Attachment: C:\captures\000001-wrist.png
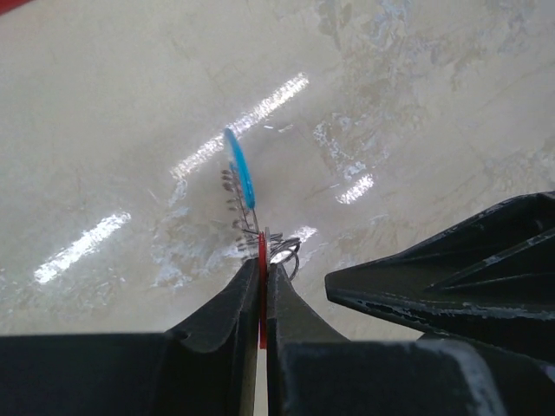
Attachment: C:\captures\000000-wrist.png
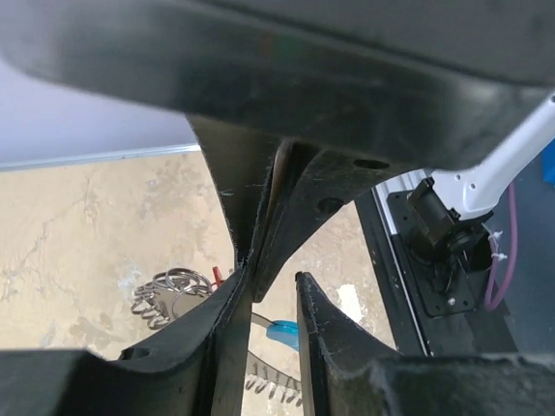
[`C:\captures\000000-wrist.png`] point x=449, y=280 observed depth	0.509 m
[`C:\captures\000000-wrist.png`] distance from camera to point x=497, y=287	0.507 m
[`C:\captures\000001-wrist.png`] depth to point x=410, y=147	0.406 m
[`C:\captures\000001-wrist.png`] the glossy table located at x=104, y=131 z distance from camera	0.330 m
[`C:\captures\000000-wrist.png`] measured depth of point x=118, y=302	0.512 m
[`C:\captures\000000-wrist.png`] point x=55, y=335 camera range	0.490 m
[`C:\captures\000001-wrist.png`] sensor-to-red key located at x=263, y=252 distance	0.141 m
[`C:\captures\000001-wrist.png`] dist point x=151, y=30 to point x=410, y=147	0.310 m
